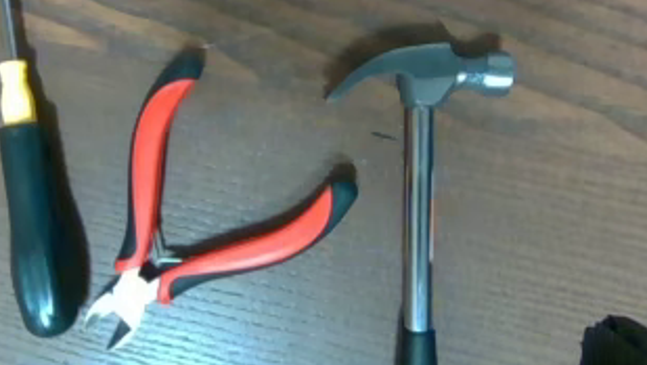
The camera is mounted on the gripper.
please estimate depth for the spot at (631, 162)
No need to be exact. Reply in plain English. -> Close to 10 inches.
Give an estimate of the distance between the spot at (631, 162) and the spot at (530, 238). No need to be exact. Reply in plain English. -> approx 2 inches
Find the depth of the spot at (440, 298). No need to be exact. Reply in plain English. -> 10 inches.
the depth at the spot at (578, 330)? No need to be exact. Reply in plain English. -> The spot at (578, 330) sits about 11 inches away.
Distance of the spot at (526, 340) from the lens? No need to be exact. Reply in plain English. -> About 11 inches.
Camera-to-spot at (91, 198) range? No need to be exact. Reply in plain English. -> Depth: 10 inches.
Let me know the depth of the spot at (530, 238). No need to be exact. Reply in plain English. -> Depth: 10 inches.
